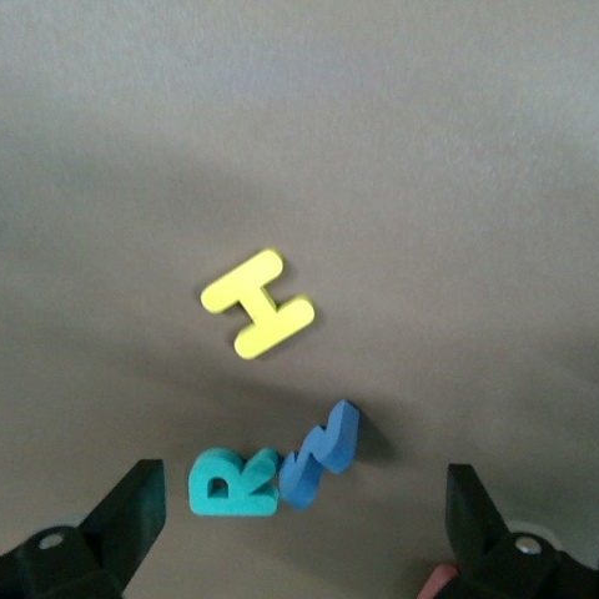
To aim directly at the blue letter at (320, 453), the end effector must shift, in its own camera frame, up.
